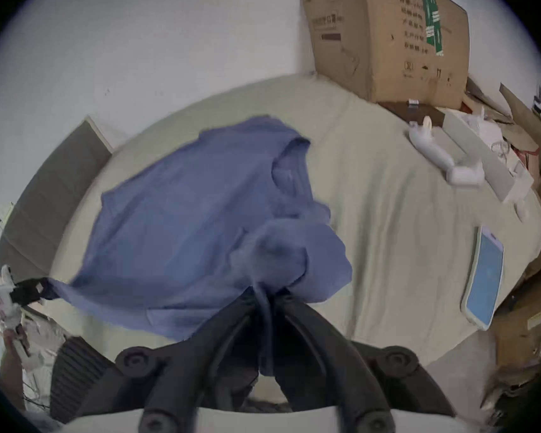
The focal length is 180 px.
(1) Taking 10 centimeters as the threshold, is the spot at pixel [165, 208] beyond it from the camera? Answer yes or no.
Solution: Yes
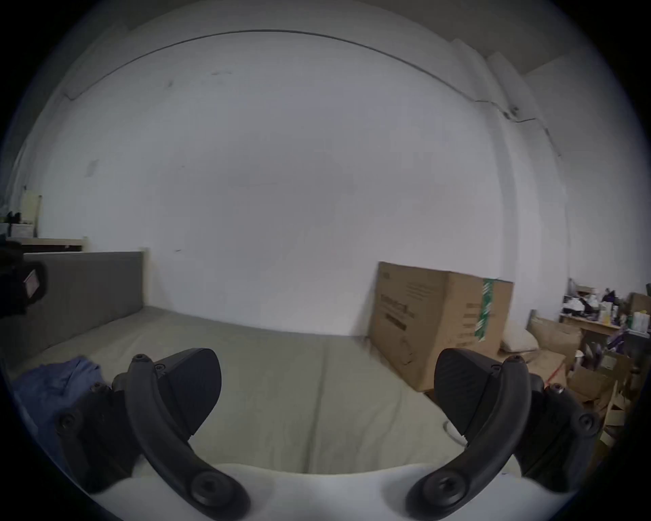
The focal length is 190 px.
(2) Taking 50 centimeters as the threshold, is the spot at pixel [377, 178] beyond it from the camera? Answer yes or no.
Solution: Yes
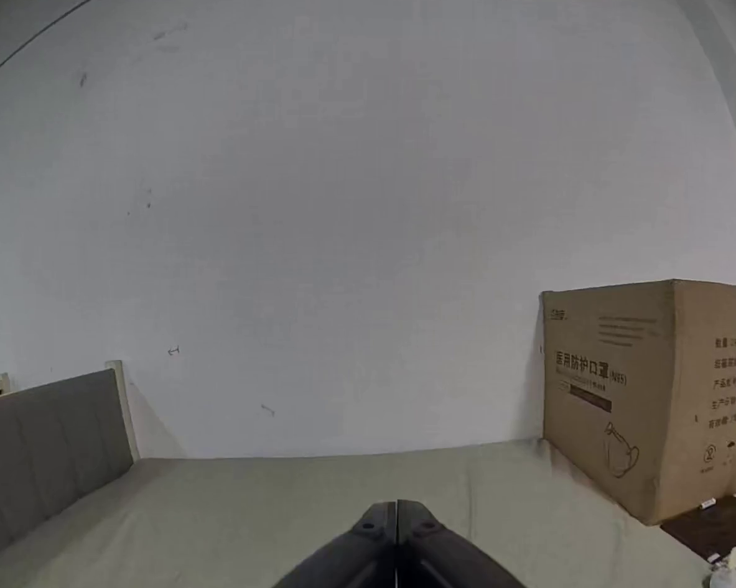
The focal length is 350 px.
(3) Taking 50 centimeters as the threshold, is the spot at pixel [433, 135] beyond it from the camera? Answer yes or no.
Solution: Yes
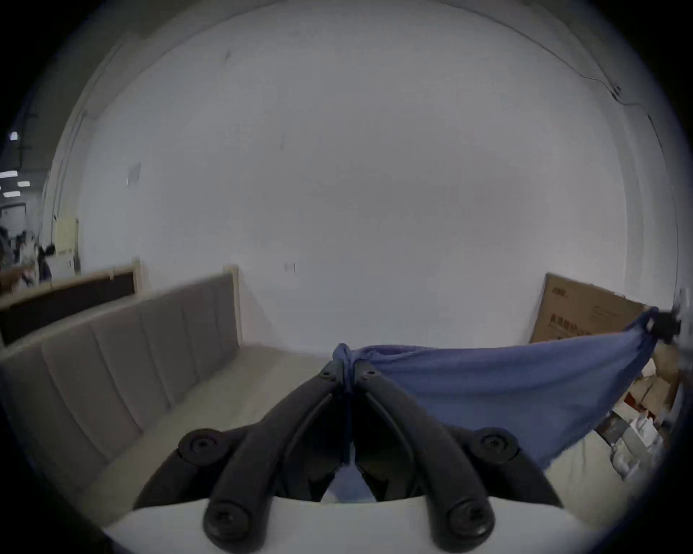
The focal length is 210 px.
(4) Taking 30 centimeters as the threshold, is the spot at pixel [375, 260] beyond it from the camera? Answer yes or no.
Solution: Yes
